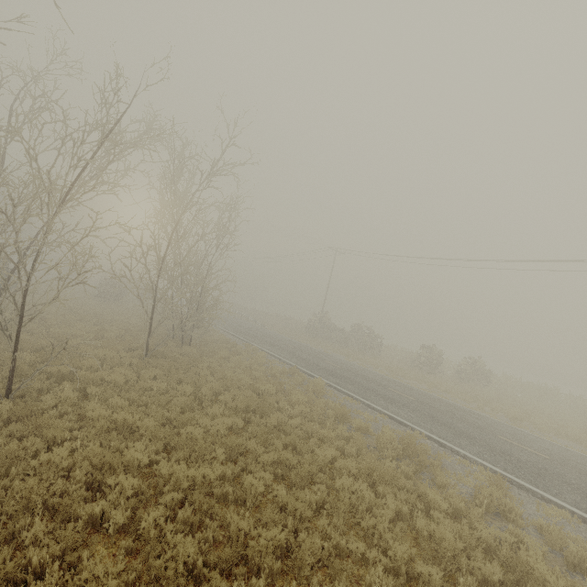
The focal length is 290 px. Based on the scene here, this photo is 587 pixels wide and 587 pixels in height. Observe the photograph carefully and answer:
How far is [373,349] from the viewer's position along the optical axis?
32.1 metres

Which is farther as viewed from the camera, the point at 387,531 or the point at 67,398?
the point at 67,398

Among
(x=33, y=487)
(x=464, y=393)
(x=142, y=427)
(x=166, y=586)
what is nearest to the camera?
(x=166, y=586)

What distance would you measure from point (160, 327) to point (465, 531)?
21.1 metres

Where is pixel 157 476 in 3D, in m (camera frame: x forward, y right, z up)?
(6.43, -2.98, -4.01)

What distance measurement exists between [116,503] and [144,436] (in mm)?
2338

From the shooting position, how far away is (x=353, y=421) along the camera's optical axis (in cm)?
1119

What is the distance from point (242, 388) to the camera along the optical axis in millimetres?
13141

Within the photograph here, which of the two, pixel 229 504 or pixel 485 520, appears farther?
pixel 485 520

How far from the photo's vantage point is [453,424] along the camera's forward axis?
13.5 metres

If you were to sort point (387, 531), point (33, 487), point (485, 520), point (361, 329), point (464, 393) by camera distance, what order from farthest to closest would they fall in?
point (361, 329) → point (464, 393) → point (485, 520) → point (387, 531) → point (33, 487)

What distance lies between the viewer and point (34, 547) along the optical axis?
4.45 m

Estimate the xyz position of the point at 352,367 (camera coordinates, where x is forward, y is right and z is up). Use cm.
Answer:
(2236, 451, -562)

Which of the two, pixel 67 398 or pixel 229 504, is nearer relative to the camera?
pixel 229 504

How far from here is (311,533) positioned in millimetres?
5531

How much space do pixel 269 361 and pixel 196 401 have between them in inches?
343

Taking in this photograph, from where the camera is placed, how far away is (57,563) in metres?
4.03

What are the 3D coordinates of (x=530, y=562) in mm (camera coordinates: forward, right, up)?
(5641, 4557, -5174)

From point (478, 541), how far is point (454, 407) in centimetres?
1186

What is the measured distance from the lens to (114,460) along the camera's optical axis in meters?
6.12

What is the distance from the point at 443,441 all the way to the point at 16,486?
12.6m

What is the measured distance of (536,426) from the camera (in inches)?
650

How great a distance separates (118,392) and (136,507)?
19.0 feet
